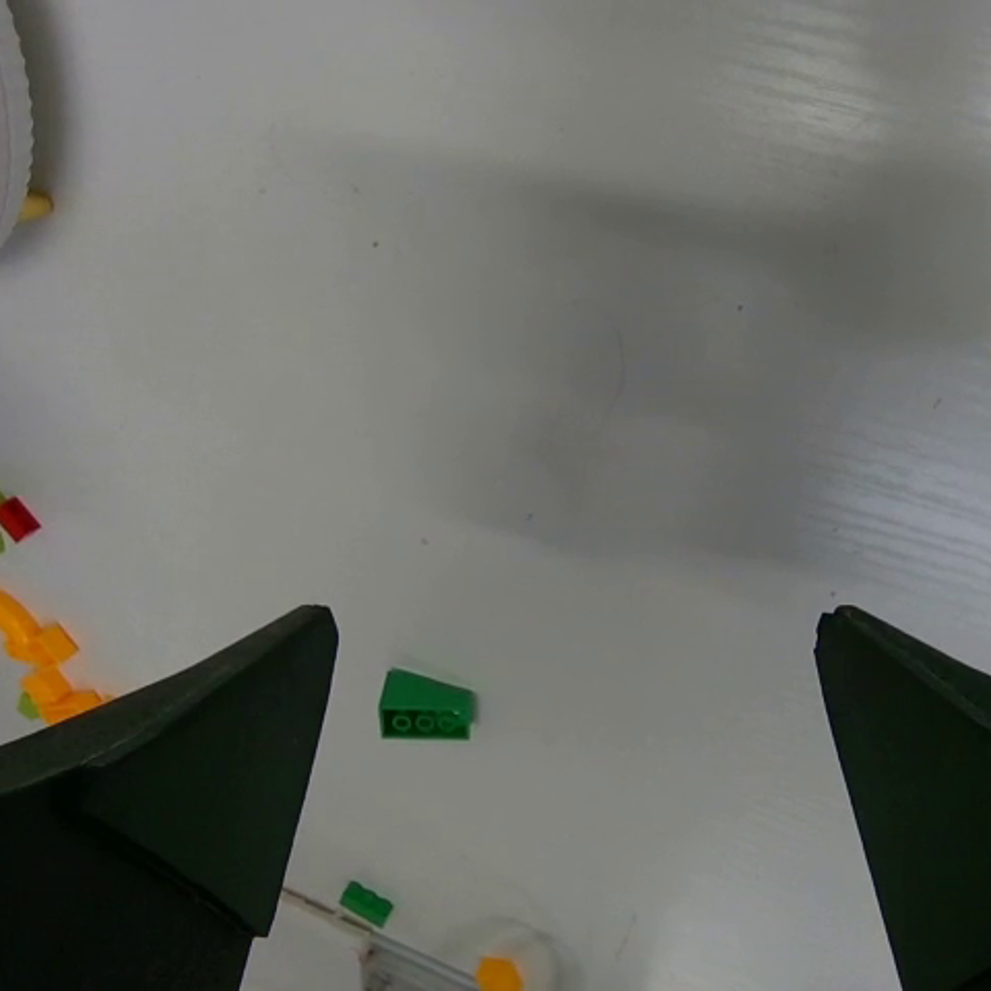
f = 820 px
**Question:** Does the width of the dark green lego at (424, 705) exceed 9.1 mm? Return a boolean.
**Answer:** True

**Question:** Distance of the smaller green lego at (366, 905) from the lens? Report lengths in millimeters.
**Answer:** 375 mm.

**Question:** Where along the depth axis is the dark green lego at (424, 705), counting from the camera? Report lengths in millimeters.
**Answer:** 287 mm.

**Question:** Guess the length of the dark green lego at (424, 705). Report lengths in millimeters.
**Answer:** 33 mm.

